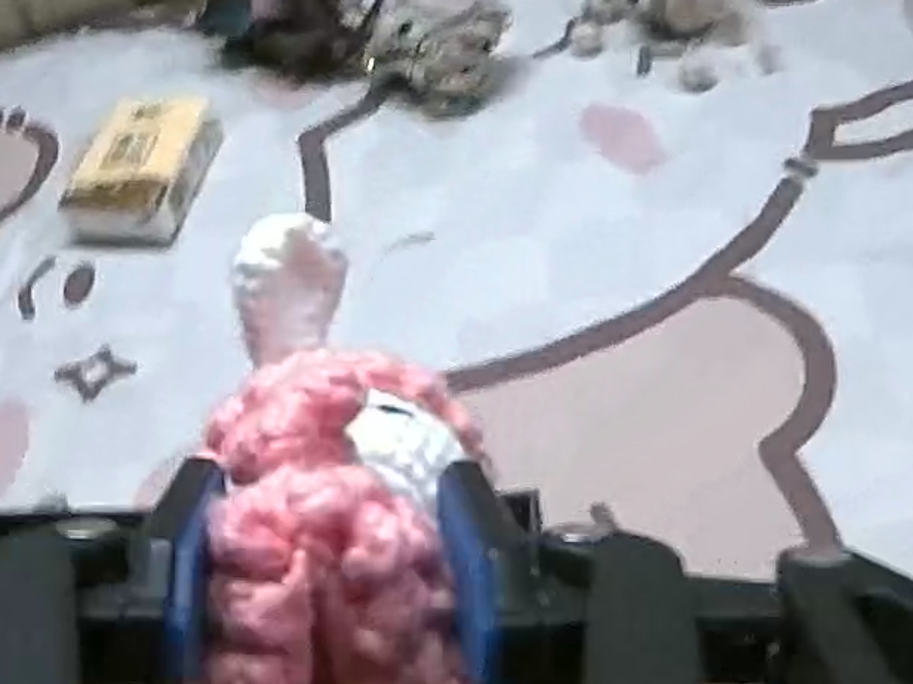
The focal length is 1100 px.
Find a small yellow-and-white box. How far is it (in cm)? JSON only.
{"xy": [140, 171], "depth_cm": 49.7}
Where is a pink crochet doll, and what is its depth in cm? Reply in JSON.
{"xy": [329, 672], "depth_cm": 11.3}
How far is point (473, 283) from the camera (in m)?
0.44
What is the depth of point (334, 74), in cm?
55.0
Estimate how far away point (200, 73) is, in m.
0.58
